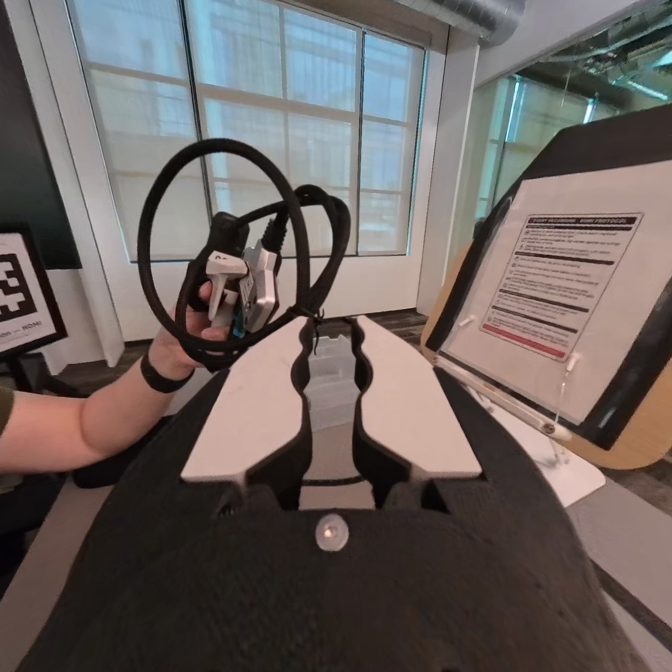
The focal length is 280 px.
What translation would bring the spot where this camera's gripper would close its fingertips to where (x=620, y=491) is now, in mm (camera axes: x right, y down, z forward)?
(413, 233, 264)

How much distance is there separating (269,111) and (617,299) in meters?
3.14

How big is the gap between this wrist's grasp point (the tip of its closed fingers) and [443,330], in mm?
410

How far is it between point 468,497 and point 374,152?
3.64m

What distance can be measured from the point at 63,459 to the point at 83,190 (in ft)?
8.86

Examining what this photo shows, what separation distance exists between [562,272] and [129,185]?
3.02 m

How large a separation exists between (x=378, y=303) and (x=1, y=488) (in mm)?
3290

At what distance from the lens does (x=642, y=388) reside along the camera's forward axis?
280mm

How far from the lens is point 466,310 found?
47.6 cm

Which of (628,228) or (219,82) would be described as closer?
(628,228)

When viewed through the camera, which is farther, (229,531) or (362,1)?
(362,1)

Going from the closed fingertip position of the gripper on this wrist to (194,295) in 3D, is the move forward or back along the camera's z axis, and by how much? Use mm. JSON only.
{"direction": "forward", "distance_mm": 158}

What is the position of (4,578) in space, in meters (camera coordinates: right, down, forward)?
(-0.492, 0.360, 0.418)

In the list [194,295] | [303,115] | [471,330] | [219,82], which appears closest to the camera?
[194,295]

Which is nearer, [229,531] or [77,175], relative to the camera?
[229,531]

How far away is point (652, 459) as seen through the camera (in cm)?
26.8

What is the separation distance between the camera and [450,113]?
2966 millimetres

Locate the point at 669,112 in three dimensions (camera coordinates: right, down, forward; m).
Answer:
(0.404, -0.270, 0.342)

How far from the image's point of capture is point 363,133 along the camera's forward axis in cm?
293.9

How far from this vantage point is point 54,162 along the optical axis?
1.99m

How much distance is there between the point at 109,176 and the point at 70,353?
144.3 centimetres

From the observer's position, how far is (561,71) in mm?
3402

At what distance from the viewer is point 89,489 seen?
0.41m

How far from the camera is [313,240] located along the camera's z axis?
3094 millimetres

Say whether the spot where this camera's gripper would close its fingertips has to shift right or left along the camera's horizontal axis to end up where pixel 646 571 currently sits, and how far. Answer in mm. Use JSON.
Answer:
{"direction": "right", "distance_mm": 348}

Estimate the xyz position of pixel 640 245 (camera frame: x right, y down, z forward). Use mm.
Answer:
(323, -96, 299)

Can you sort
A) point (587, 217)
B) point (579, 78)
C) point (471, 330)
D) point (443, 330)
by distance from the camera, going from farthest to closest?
point (579, 78)
point (443, 330)
point (471, 330)
point (587, 217)
